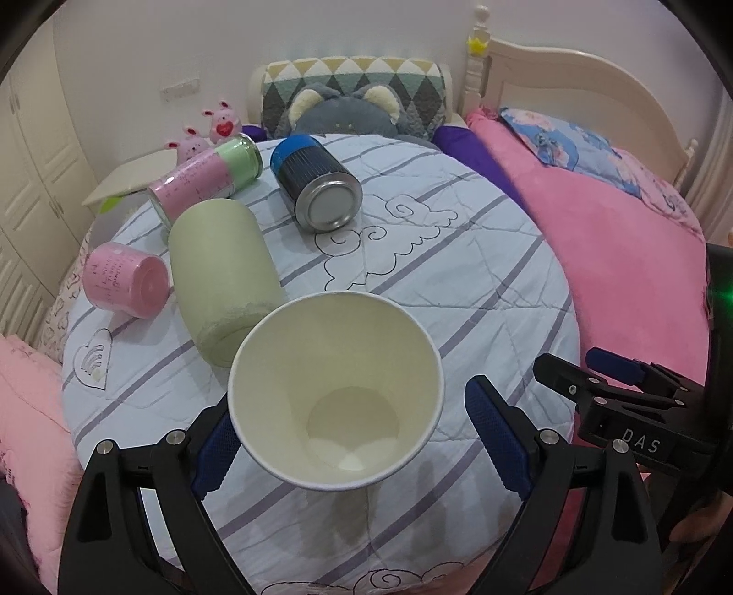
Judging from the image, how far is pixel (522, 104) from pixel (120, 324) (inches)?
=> Approximately 55.1 in
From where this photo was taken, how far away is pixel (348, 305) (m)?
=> Approximately 0.112 m
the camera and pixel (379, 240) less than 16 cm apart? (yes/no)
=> No
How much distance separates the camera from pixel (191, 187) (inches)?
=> Approximately 9.4 in
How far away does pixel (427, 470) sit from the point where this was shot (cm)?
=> Approximately 13.7 cm
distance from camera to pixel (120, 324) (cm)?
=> Approximately 19.1 cm
